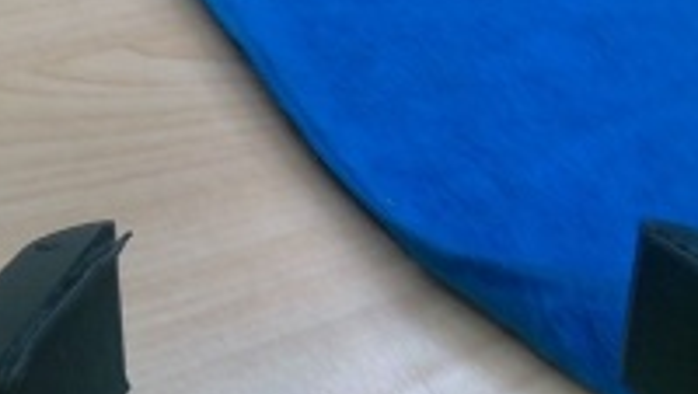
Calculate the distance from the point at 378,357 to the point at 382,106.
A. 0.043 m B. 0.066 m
B.
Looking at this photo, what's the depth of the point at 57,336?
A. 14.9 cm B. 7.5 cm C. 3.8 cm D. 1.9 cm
B.
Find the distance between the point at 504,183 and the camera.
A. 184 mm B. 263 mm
A.
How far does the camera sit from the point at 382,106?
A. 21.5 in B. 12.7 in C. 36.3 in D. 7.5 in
D.
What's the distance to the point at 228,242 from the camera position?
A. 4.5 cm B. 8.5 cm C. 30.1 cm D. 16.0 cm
D.
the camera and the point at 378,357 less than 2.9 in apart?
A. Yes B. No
B.
